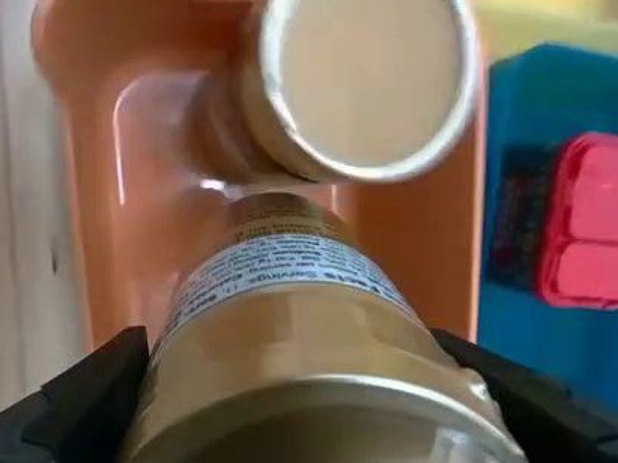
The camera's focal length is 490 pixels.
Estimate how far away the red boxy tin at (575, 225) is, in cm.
19.0
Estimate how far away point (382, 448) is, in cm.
6.0
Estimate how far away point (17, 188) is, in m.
0.212
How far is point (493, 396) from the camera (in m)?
0.077
